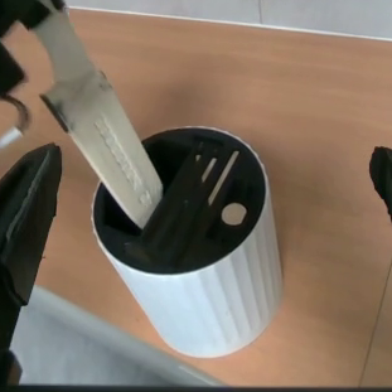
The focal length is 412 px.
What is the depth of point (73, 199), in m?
0.628
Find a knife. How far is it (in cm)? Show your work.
Pixel: (103, 138)
Endpoints: (60, 125), (115, 94)
Apparent span = sqrt((115 - 60)^2 + (125 - 94)^2) = 63 px
Real span ≈ 4.5 cm
Depth = focal length * real span / apparent span = 412 * 4.5 / 63 = 29.4 cm
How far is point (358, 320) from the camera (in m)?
0.438
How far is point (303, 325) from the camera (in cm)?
44.7
